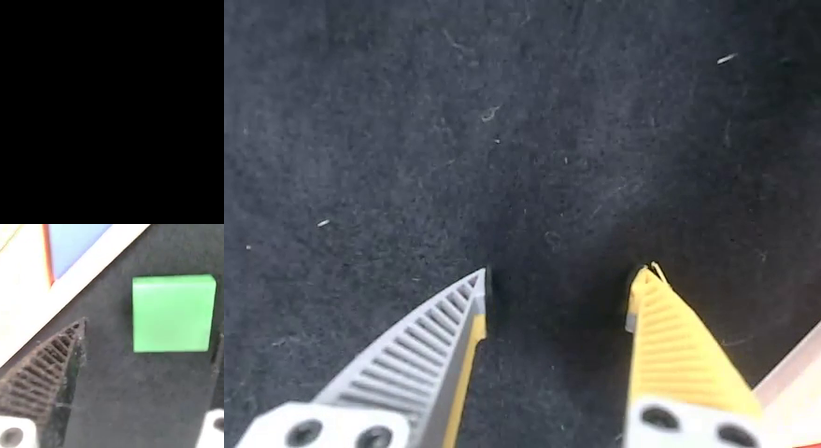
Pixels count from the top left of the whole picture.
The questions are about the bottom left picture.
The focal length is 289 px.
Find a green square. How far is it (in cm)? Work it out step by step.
Pixel: (172, 312)
Edge pixels: (132, 314), (212, 312)
Span in the image = √((212 − 132)² + (314 − 312)²) = 80 px
Real span ≈ 3.4 cm
Distance = focal length × real span ÷ span in the image = 289 × 3.4 ÷ 80 = 12.3 cm
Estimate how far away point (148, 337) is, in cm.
13.1
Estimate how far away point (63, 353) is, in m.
0.107
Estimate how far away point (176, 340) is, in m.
0.131
